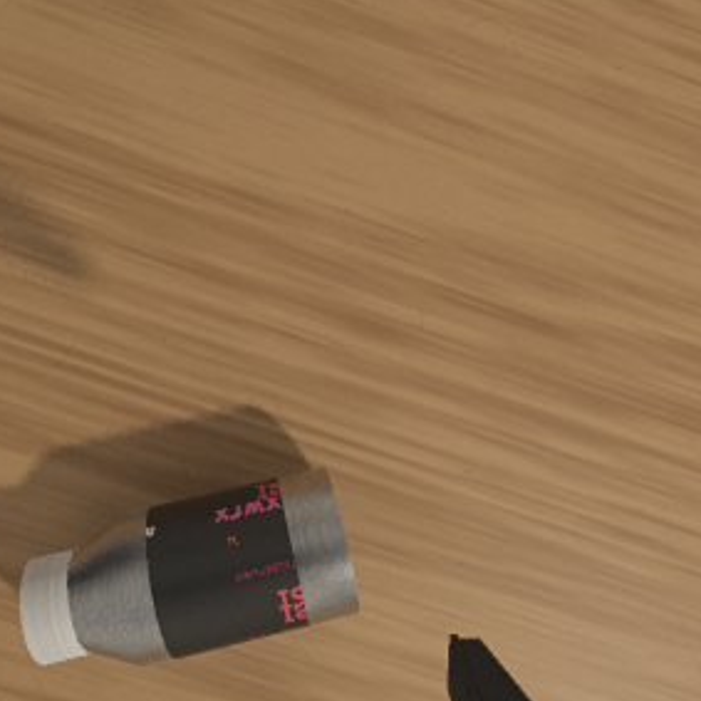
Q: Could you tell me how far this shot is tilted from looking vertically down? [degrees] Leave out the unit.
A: 8
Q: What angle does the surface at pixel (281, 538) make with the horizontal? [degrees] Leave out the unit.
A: 25
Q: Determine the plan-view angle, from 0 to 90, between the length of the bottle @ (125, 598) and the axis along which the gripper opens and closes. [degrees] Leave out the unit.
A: 12
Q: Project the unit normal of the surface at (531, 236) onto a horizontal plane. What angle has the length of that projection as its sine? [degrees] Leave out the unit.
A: 0
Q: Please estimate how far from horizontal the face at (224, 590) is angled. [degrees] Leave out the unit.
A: 1
